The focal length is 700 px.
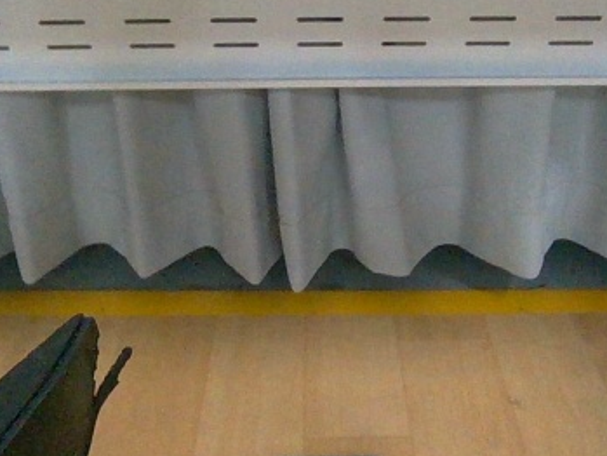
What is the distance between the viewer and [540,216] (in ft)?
2.717

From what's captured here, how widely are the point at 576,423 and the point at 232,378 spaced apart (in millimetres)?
406

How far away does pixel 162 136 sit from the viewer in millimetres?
848

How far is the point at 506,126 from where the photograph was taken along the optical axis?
80.0 centimetres

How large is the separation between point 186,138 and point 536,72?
1.395 ft

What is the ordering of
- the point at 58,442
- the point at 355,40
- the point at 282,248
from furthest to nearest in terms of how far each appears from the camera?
the point at 282,248 → the point at 355,40 → the point at 58,442

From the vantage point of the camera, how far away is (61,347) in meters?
0.092

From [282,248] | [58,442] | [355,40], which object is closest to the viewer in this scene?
[58,442]

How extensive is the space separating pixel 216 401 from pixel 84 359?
77.7cm

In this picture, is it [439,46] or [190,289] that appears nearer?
[439,46]

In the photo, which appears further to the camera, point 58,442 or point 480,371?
point 480,371

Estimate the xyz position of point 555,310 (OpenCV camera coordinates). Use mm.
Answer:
(348, 113, 973)

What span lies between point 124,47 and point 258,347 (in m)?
0.417

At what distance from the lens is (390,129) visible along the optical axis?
835 millimetres

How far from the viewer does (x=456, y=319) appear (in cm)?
96.1

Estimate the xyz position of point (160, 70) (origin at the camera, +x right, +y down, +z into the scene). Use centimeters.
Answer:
(-15.9, -17.5, 75.6)

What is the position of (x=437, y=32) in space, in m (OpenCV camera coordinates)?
(0.141, -0.206, 0.716)

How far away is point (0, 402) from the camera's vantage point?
81 mm

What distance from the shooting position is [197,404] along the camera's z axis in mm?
840

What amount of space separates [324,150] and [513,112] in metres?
0.226

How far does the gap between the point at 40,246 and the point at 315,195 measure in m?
0.366

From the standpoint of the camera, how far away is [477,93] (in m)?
0.776
